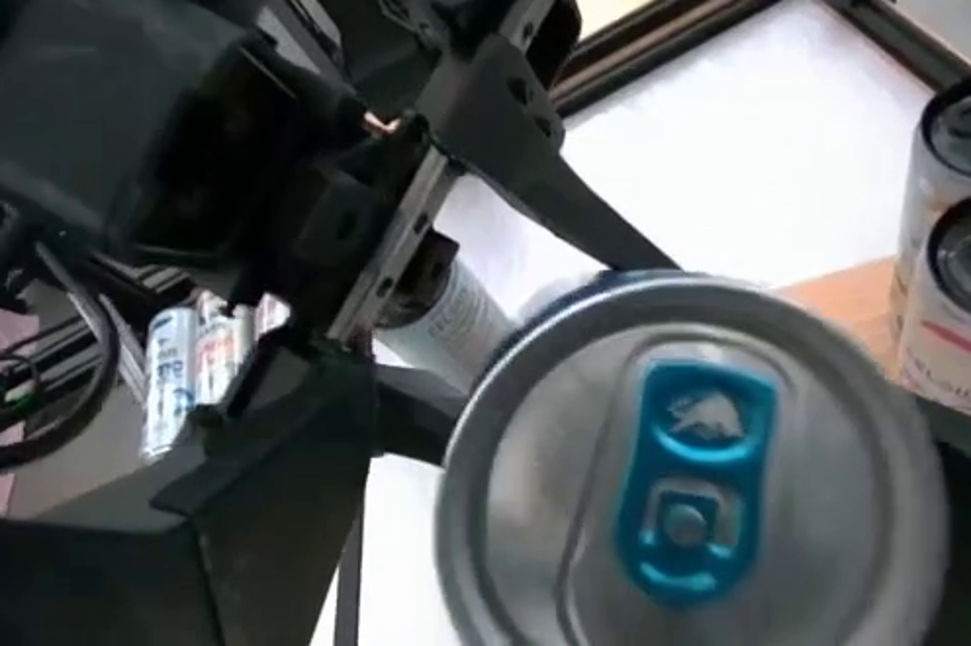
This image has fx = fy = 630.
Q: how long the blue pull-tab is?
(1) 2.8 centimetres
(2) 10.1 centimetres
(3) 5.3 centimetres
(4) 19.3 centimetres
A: (1)
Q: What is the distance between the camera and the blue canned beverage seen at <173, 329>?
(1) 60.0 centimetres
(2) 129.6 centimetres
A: (1)
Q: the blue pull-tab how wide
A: 1.5 centimetres.
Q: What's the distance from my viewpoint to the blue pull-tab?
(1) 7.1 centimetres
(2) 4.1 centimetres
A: (1)
